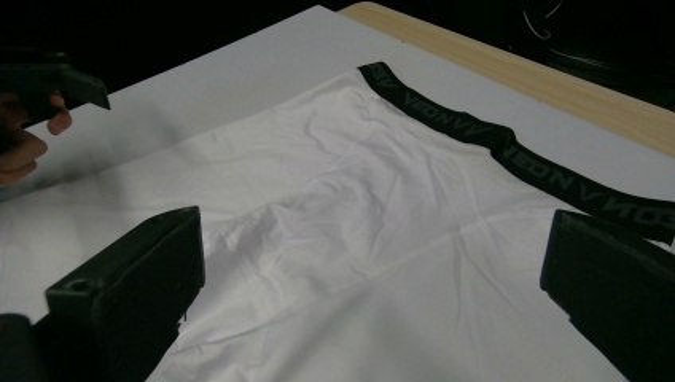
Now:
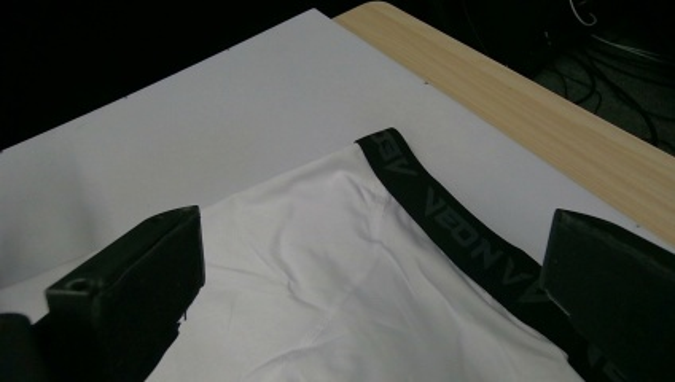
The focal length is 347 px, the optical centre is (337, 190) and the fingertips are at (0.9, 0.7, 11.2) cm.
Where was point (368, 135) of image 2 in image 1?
[364, 64]
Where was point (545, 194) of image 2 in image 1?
[488, 95]
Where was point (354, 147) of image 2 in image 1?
[355, 71]
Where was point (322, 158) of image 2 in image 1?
[335, 78]
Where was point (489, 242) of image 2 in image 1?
[446, 114]
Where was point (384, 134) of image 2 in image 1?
[375, 64]
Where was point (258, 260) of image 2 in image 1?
[296, 137]
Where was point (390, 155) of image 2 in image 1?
[380, 76]
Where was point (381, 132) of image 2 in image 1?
[373, 64]
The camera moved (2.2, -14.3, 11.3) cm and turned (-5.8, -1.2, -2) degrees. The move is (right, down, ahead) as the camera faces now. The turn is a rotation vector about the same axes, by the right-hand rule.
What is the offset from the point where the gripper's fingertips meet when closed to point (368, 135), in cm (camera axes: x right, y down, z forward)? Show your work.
Match in image 1: (364, 64)
Lens distortion: small
Without the rotation = (364, 64) rotated by (5.8, 1.2, 2) degrees = (378, 23)
Shift in y = 23 - 135 = -112 px
Pixels from centre = 23 - 190 = -167 px
Depth = (focal length * move down - pixels from centre * move ahead) / shift = (347 * (-14.3) - (-167) * 11.3) / (-112) = (-4962.1 - (-1887.1)) / (-112) = -3075 / (-112) = 27.5 cm
Right of the camera = (x - centre x) * depth / focal length = (368 - 337) * 27.5 / 347 = 2.5 cm
Down from the camera = (y - centre y) * depth / focal length = (135 - 190) * 27.5 / 347 = -4.4 cm
Offset = (right, down, depth) - fingertips = (2.5, -4.4, 27.5) - (0.9, 0.7, 11.2) = (1.6, -5.1, 16.3) cm
Between the fingers? no
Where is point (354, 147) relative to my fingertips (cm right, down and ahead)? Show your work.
Match in image 1: (355, 71)
Lens distortion: small
Without the rotation = (355, 71) rotated by (5.8, 1.2, 2) degrees = (368, 31)
Shift in y = 31 - 147 = -116 px
Pixels from centre = 31 - 190 = -159 px
Depth = (focal length * move down - pixels from centre * move ahead) / shift = (347 * (-14.3) - (-159) * 11.3) / (-116) = (-4962.1 - (-1796.7)) / (-116) = -3165.4 / (-116) = 27.3 cm
Right of the camera = (x - centre x) * depth / focal length = (354 - 337) * 27.3 / 347 = 1.3 cm
Down from the camera = (y - centre y) * depth / focal length = (147 - 190) * 27.3 / 347 = -3.4 cm
Offset = (right, down, depth) - fingertips = (1.3, -3.4, 27.3) - (0.9, 0.7, 11.2) = (0.4, -4.1, 16.1) cm
Between the fingers? no
